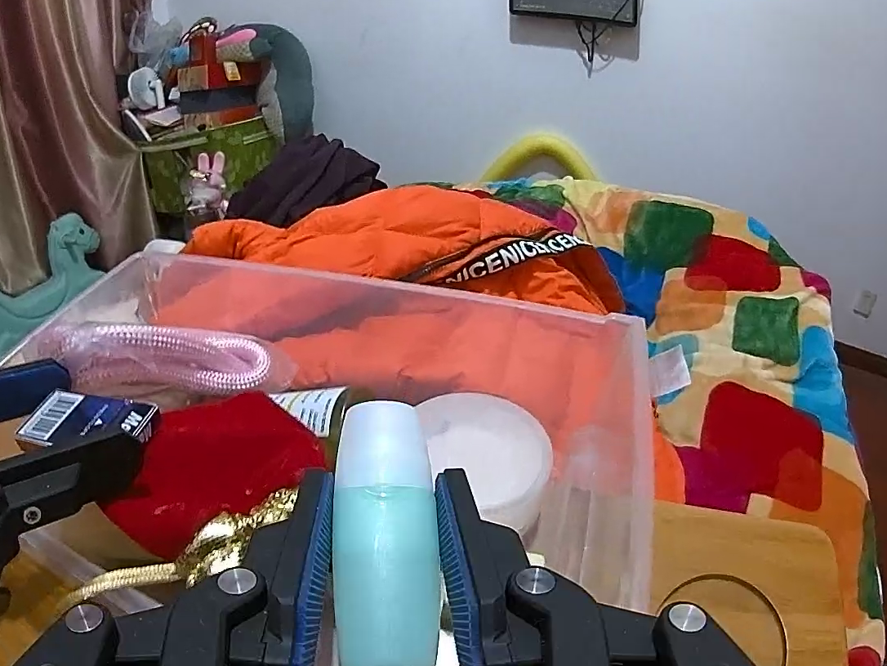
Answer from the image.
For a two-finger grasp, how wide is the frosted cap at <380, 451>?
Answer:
0.022 metres
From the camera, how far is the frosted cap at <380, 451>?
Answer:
0.121 metres
